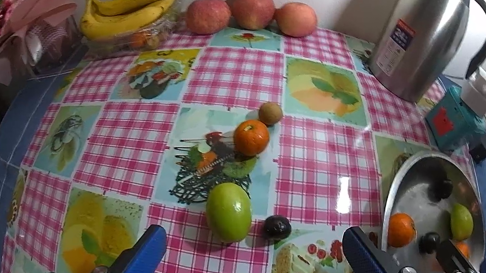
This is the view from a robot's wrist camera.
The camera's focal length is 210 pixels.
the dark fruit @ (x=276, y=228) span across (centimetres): 2.4
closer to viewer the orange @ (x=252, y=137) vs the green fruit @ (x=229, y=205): green fruit
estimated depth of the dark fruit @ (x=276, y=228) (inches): 6.7
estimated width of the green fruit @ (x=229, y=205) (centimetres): 3.6
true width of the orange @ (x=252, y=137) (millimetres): 35
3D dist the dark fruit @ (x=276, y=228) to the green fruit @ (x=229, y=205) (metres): 0.045
